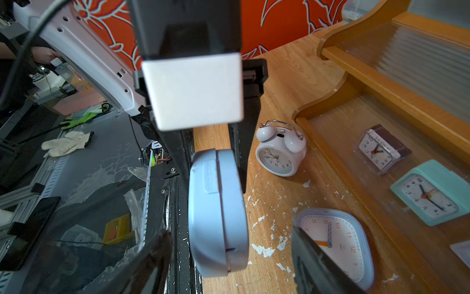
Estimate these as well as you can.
Relative to my fingertips, how far to the side is the white clock @ <281, 150>?
8.5 centimeters to the right
How much does the wrist need to advance for the fingertips to be even with the white clock @ <281, 150>?
18.2 centimeters
